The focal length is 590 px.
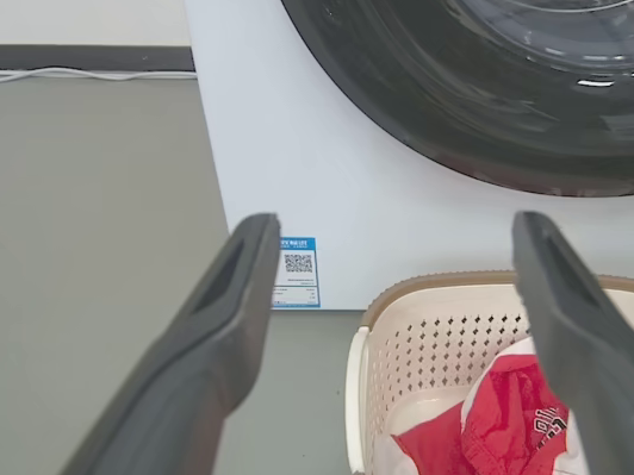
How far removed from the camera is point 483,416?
1.557 feet

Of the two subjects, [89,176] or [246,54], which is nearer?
[246,54]

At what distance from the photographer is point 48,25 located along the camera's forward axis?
3.475 feet

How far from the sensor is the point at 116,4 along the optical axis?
1.015 m

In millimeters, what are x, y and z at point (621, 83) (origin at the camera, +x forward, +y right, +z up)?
(391, 222, 111)

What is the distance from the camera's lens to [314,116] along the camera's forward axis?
45.1 centimetres

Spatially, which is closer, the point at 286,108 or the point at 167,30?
the point at 286,108

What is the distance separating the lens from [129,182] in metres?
0.833

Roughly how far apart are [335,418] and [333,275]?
129 millimetres

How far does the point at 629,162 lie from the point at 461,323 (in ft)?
0.645

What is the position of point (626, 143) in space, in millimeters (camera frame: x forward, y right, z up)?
(407, 232, 69)

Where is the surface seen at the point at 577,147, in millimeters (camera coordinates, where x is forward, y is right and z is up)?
(413, 195, 67)

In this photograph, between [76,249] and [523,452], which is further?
[76,249]

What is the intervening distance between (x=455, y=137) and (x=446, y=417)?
25.3cm

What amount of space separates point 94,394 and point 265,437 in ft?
0.567

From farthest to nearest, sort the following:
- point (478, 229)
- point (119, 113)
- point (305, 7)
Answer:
point (119, 113) > point (478, 229) > point (305, 7)

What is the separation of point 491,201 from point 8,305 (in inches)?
21.02

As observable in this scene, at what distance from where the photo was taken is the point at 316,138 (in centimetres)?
46.7

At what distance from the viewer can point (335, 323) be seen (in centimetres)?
63.7

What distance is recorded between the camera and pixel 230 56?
0.420 metres

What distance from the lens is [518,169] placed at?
16.95 inches

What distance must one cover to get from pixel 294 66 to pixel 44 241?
1.583 feet

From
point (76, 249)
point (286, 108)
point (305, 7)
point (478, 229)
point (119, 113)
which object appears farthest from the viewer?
point (119, 113)
